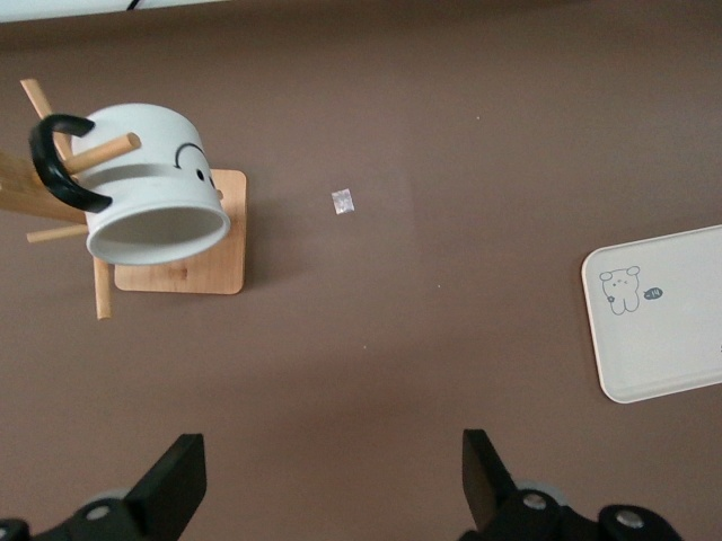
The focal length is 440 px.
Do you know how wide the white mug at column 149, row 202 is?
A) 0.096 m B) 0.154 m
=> A)
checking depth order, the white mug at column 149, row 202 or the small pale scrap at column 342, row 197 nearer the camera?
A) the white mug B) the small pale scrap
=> A)
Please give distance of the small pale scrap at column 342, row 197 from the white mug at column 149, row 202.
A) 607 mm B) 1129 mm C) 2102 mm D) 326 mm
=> D)
